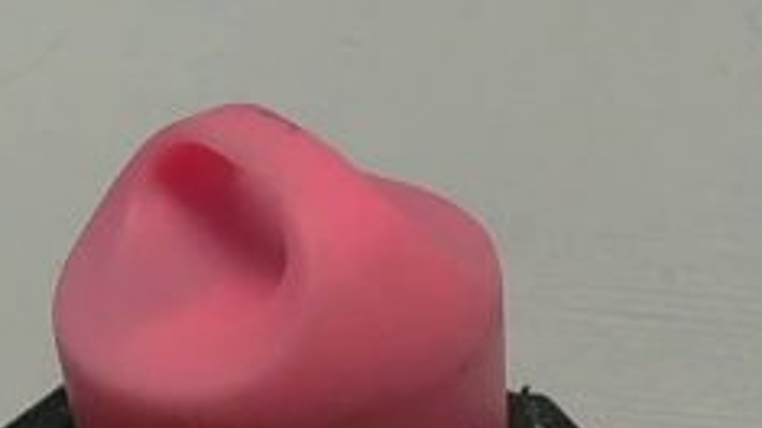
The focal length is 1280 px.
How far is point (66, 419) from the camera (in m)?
0.13
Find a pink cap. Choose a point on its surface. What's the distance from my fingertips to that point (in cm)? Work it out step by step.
Where the fingertips would meet: at (308, 415), depth: about 14.9 cm
Pink cap: at (273, 309), depth: about 11.5 cm
Forward = object depth - fingertip depth = 11.5 - 14.9 = -3.4 cm
Right of the fingertips: about -0.2 cm
Down from the fingertips: about -1.3 cm
Straight-line distance = sqrt(forward^2 + right^2 + down^2) = sqrt((-3.4)^2 + (-0.2)^2 + (-1.3)^2) = 3.6 cm
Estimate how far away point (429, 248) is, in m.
0.12
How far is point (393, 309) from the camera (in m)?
0.12
